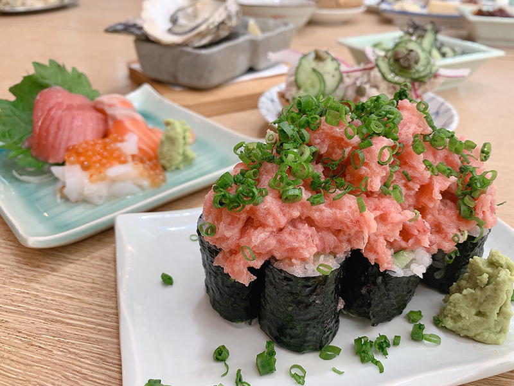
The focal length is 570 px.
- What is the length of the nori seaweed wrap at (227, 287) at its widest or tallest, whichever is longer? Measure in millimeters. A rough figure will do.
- Estimated 49 millimeters.
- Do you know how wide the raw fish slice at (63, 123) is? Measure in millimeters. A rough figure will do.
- Just about 39 millimeters.
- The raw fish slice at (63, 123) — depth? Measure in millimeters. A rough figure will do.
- It's about 350 millimeters away.
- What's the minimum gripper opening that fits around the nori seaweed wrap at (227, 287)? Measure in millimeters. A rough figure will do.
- Best guess: 26 millimeters.
